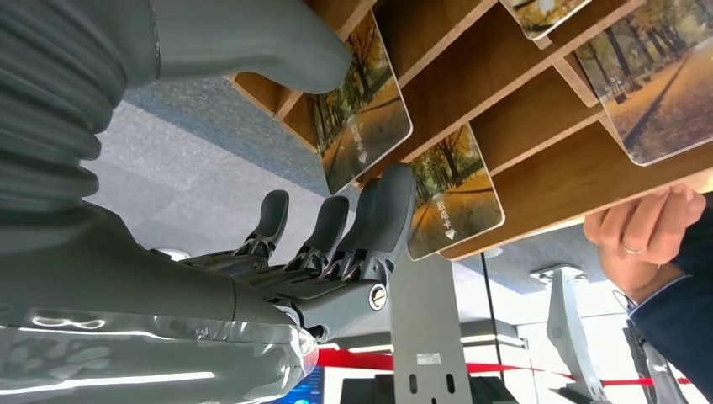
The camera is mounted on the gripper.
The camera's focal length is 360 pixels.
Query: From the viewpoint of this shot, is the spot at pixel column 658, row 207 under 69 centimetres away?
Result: yep
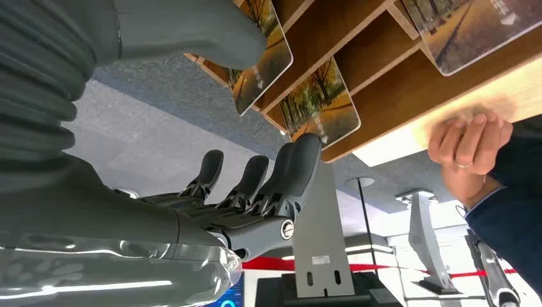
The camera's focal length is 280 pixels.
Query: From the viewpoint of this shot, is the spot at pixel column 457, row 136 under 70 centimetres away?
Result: yep
